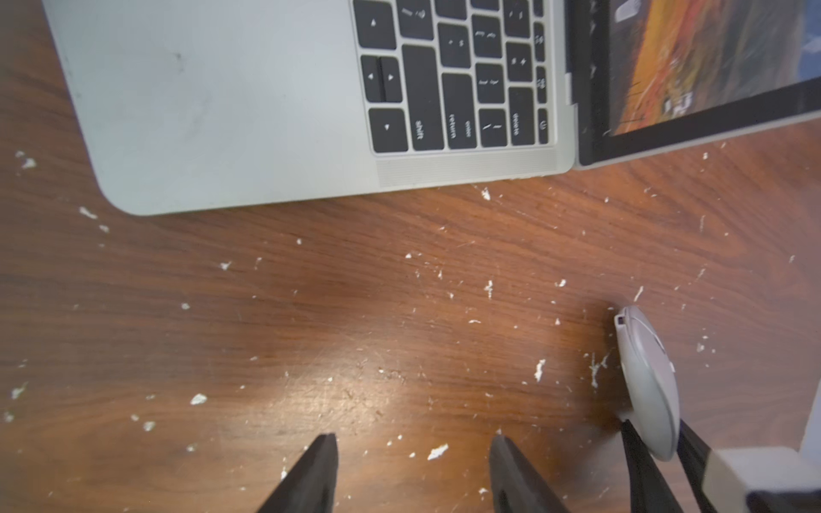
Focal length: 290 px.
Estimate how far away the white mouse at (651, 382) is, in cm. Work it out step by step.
Actual size ≈ 3.5 cm
Opposite edges: (627, 387), (674, 378)
Apparent size = √((674 − 627)² + (387 − 378)²) = 48 px
Distance = focal length × actual size / apparent size = 290 × 3.5 / 48 = 21.1 cm
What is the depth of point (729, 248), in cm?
32.1
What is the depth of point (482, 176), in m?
0.16
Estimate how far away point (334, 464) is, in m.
0.09
